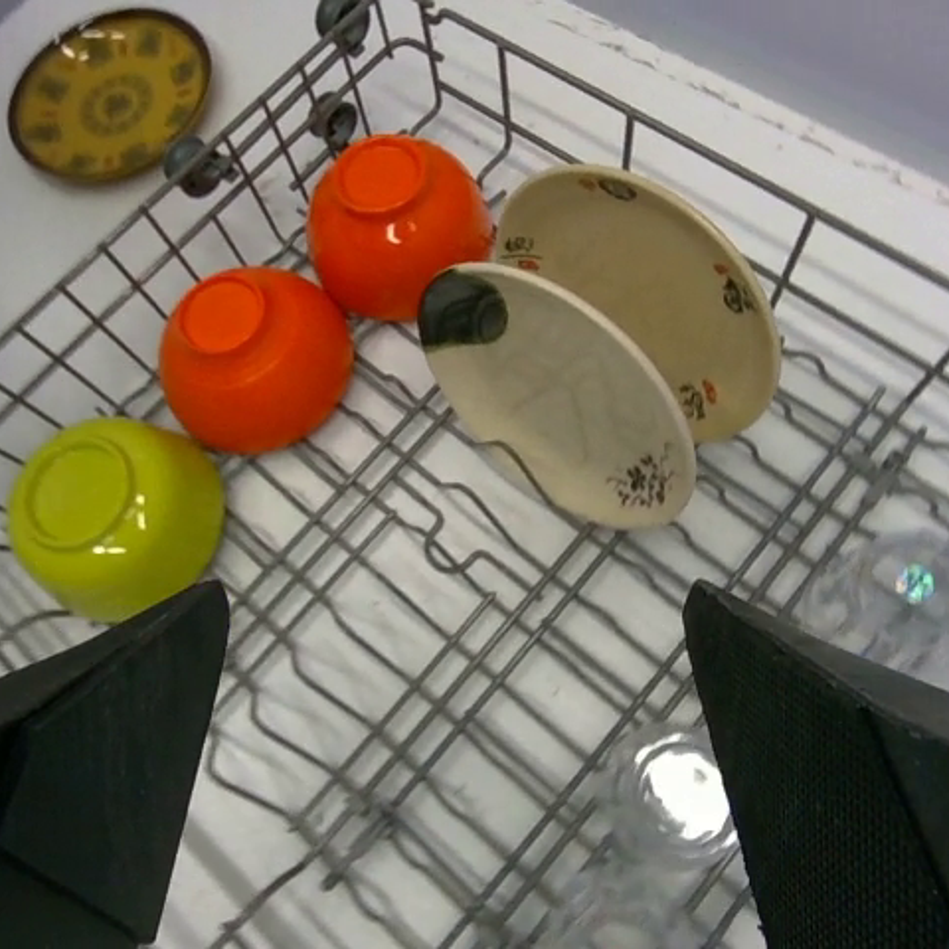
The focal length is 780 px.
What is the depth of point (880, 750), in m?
0.078
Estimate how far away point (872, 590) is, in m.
0.305
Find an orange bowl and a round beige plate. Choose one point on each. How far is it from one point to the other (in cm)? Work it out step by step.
Orange bowl: pixel (398, 212), depth ≈ 40.9 cm
Round beige plate: pixel (534, 370), depth ≈ 36.0 cm
Gap across the image ≈ 11.3 cm
Depth gap = 40.9 - 36.0 = 4.9 cm
Straight-line distance = sqrt(gap across the image^2 + depth gap^2) = sqrt(11.3^2 + 4.9^2) = 12.3 cm
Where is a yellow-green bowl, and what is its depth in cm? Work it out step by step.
Pixel: (117, 505)
Opposite edges: (44, 588), (191, 441)
Span in the image = sqrt((191 - 44)^2 + (588 - 441)^2) = 208 px
Real span ≈ 10.2 cm
Depth = focal length * real span / span in the image = 780 * 10.2 / 208 = 38.2 cm
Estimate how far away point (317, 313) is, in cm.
42.1
